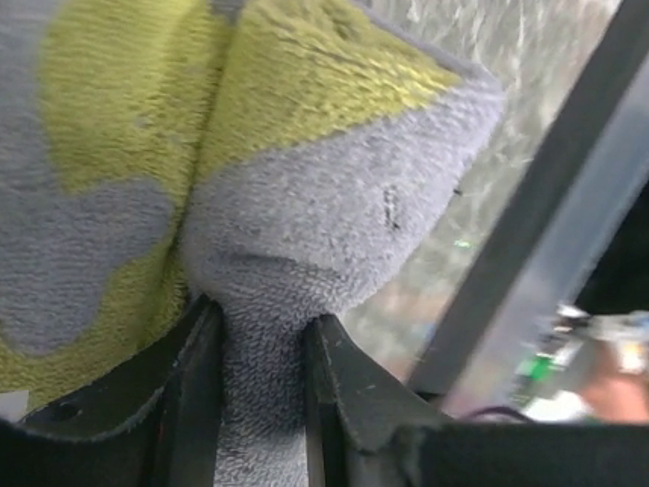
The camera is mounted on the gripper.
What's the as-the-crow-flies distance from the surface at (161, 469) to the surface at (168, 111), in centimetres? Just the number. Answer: 6.4
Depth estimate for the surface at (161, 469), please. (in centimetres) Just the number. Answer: 7.7
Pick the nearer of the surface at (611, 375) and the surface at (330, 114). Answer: surface at (330, 114)
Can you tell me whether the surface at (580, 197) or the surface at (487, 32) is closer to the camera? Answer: surface at (487, 32)
